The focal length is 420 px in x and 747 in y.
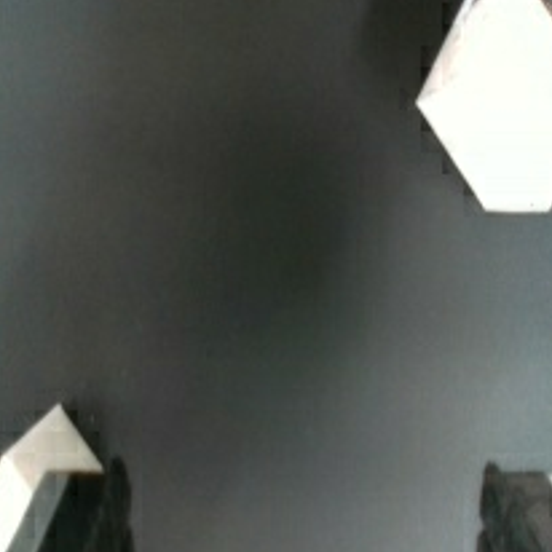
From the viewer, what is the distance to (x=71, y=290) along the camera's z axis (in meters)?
0.133

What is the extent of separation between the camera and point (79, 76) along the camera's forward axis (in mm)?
131

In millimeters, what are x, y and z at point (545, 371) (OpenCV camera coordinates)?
(95, 19, 150)

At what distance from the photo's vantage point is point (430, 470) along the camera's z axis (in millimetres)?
147

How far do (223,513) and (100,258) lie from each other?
0.061 m

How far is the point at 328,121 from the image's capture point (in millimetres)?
139

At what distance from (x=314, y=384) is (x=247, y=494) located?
3.0 cm

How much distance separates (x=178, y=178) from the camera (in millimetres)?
135

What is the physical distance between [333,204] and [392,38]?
3.6cm

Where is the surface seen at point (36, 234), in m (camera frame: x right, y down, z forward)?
(-0.074, -0.007, 0.132)

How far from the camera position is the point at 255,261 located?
138 mm

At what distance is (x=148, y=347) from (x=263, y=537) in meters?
0.052

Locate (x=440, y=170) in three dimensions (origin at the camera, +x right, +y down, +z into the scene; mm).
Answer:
(55, -20, 143)

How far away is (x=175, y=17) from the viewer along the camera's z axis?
133 mm

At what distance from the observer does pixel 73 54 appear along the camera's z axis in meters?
0.130

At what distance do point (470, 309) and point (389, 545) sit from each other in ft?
0.176

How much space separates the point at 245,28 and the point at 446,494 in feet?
0.368

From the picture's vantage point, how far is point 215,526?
0.141 m
